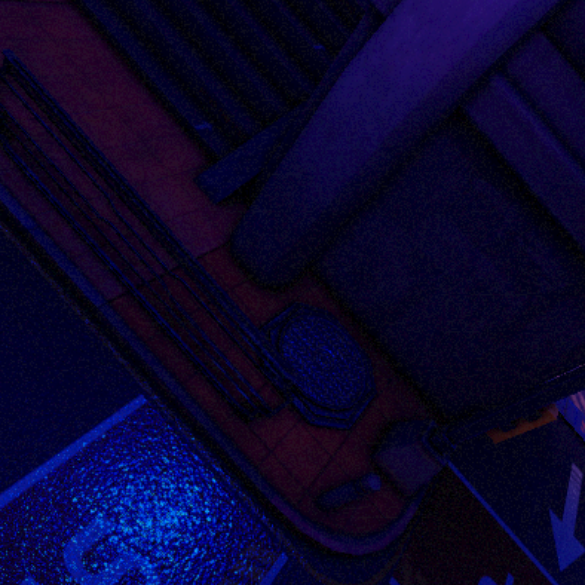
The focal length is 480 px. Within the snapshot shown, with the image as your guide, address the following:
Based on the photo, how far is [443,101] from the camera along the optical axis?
5.55 meters

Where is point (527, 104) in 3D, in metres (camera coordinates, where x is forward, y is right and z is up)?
(5.92, 2.77, 2.15)

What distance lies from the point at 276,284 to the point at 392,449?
10.1 ft

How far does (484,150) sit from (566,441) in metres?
7.74

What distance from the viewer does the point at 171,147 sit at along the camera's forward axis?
8.33m

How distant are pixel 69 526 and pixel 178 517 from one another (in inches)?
44.5

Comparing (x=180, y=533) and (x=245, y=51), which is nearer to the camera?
(x=180, y=533)

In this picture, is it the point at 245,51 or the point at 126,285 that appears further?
the point at 245,51

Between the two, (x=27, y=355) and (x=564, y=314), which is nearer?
(x=27, y=355)

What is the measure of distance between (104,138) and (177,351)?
3619mm

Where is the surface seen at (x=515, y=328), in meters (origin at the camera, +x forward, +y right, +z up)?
(6.98, 3.31, -0.57)

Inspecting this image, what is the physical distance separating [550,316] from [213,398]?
4806 millimetres

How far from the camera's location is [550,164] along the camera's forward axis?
581cm

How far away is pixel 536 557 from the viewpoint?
25.7 feet

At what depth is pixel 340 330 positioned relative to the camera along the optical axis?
7.88 m

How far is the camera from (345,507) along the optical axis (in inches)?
239

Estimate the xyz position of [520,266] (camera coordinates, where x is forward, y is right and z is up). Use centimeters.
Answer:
(665, 316, 32)

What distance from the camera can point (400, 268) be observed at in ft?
25.1

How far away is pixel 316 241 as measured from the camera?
6930 mm

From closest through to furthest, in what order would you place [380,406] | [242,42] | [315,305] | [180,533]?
[180,533] → [380,406] → [315,305] → [242,42]

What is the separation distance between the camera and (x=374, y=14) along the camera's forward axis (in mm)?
6580

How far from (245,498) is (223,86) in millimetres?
7247

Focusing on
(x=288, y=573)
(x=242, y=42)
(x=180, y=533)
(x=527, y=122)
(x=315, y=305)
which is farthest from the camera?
(x=242, y=42)
